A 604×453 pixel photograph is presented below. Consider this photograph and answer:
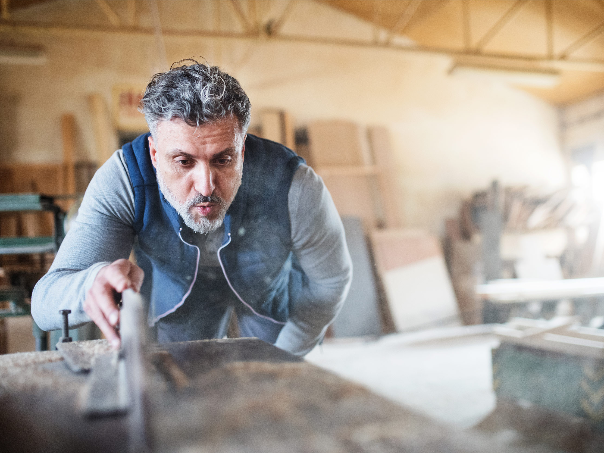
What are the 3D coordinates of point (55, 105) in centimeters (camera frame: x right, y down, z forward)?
(-194, -95, 334)

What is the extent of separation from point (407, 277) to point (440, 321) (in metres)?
0.48

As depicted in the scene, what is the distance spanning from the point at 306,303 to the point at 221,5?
3.03 meters

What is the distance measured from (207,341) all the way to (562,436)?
172 centimetres

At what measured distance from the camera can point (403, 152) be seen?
3947 mm

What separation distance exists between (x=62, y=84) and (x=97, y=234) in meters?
3.10

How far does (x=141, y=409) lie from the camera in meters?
0.37

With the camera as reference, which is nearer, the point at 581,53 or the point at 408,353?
the point at 408,353

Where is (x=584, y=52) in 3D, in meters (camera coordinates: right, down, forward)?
(2.38, -1.46, 3.44)

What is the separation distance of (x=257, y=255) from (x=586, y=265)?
3993 millimetres

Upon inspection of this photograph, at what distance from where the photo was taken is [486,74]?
10.1ft

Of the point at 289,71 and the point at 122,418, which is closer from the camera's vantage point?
the point at 122,418

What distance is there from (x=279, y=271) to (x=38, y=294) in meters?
0.48

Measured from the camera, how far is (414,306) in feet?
11.5

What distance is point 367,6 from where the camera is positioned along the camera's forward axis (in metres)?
3.50

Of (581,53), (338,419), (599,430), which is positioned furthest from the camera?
(581,53)

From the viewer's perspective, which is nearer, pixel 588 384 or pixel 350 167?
pixel 588 384

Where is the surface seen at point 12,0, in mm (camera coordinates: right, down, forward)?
(-1997, -1562, 2929)

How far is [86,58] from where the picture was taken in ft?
10.8

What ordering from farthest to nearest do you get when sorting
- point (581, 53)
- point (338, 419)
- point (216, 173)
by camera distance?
point (581, 53)
point (216, 173)
point (338, 419)

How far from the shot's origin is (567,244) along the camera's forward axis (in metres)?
4.09

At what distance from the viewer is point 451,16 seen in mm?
3296

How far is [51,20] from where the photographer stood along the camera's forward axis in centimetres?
308
